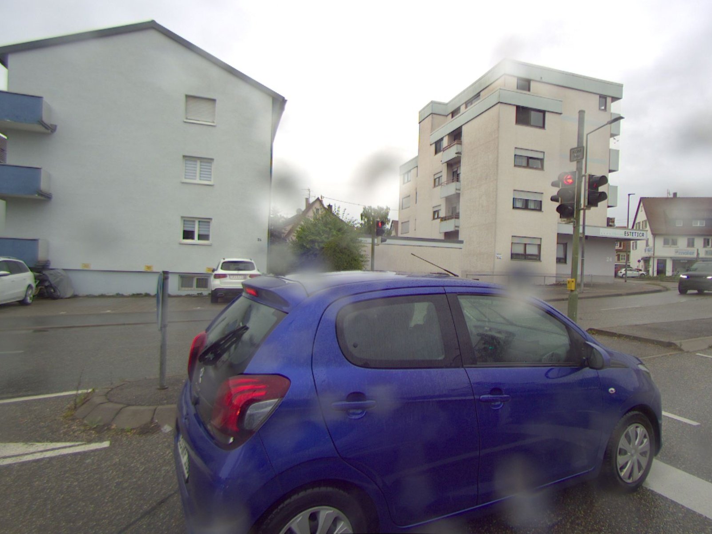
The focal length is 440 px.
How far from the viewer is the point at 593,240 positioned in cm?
3301

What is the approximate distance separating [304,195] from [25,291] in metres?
55.7

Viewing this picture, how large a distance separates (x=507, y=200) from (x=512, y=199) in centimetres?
86

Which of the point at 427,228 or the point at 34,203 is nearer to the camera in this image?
the point at 34,203

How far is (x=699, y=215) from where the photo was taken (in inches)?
2502

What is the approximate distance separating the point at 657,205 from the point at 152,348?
249ft

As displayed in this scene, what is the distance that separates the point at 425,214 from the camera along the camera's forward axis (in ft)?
129

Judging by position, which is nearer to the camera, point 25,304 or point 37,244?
point 25,304

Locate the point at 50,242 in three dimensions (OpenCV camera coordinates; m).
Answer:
(-12.41, -0.98, 18.88)

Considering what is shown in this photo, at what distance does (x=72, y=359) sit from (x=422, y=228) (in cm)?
2835

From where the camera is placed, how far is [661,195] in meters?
68.7

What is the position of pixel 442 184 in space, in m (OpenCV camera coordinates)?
(7.05, -6.41, 34.90)

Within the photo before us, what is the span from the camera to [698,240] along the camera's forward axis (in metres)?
63.1

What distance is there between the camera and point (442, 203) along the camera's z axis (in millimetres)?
36065

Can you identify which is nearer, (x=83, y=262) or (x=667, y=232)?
(x=83, y=262)

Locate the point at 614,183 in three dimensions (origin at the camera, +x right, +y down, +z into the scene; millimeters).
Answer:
(20657, -6391, 33569)

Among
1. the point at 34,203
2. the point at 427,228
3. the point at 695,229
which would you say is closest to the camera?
the point at 34,203

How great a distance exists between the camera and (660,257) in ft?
212

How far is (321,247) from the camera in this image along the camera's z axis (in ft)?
56.0

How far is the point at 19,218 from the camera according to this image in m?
18.6

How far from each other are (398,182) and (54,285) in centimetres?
3920

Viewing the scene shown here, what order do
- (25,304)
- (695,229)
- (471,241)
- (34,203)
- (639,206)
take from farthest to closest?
(639,206) → (695,229) → (471,241) → (34,203) → (25,304)

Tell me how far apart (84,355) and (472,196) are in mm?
24740
